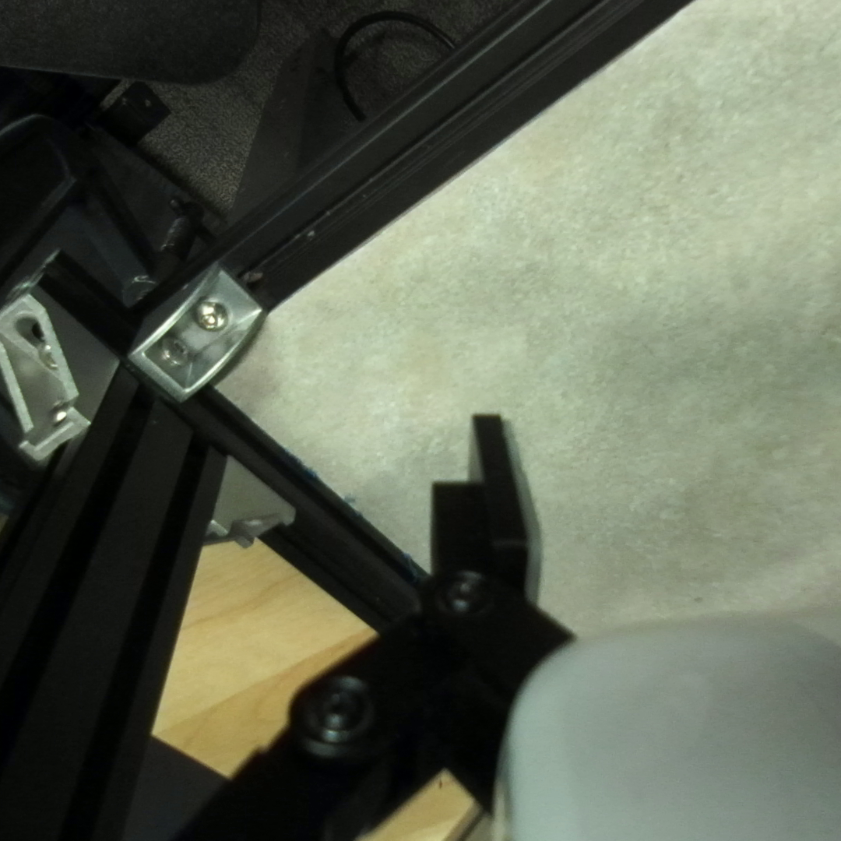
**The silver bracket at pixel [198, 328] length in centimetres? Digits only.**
3.5

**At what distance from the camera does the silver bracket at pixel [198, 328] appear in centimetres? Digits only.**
22.6

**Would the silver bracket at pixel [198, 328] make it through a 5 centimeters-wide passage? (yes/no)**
yes

